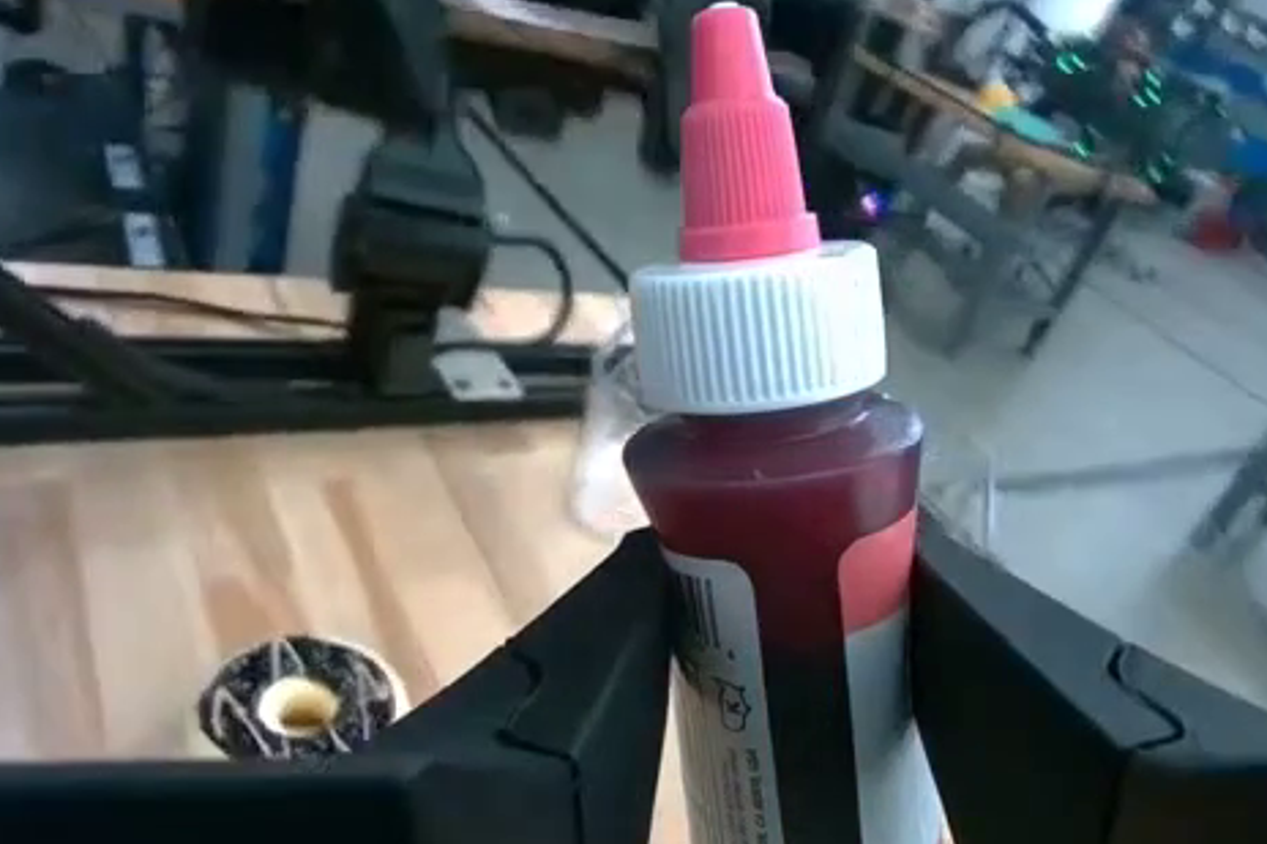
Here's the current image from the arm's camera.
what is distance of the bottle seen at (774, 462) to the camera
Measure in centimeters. About 8.8 centimeters
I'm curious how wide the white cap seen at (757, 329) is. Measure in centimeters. About 1.5 centimeters
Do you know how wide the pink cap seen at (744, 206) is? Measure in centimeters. About 1.1 centimeters
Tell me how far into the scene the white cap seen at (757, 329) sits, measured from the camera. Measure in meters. About 0.087 meters
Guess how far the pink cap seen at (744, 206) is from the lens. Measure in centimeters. About 8.9 centimeters
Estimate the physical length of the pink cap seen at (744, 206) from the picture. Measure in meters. About 0.025 meters
